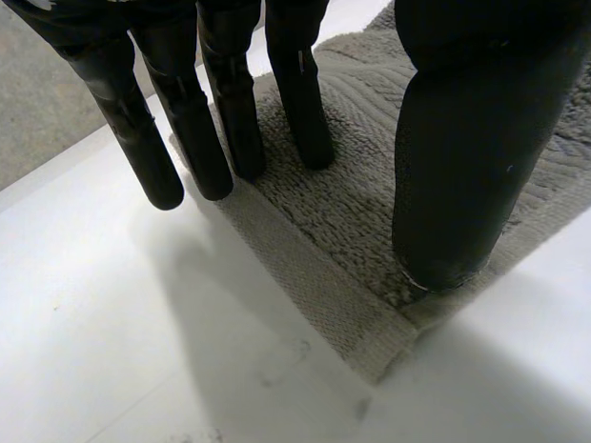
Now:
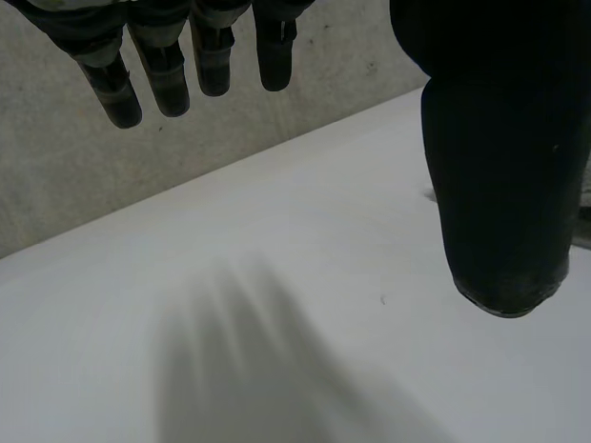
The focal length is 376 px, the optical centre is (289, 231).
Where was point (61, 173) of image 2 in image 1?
out of view
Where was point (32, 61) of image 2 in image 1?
out of view
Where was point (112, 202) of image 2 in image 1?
[60, 139]
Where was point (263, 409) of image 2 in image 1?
[295, 286]
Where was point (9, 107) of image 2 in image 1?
out of view
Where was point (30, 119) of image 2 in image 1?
out of view
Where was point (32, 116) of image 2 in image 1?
out of view
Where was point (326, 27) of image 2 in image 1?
out of view
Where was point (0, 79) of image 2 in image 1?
out of view
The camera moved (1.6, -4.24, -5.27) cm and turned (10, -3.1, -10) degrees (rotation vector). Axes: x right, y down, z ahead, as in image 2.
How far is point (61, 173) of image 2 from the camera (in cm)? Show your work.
In image 1: out of view, so can't triangulate
Depth by eye: about 59.6 cm
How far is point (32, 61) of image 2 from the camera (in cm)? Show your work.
In image 1: out of view, so can't triangulate
Depth by eye: about 53.9 cm
